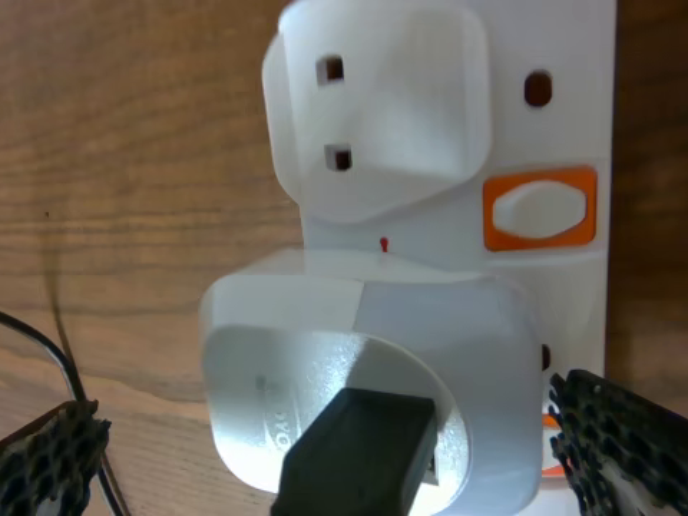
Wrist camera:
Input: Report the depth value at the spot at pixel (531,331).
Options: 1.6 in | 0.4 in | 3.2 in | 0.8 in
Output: 3.2 in
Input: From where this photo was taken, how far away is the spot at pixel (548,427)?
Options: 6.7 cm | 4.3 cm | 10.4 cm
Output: 10.4 cm
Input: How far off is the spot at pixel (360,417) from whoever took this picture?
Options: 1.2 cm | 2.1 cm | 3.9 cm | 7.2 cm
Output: 7.2 cm
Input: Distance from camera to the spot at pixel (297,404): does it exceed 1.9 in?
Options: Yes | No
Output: Yes
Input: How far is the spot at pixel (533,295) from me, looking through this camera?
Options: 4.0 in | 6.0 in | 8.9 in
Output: 4.0 in
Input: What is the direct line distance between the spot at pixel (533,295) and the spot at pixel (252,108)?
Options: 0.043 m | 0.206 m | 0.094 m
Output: 0.094 m
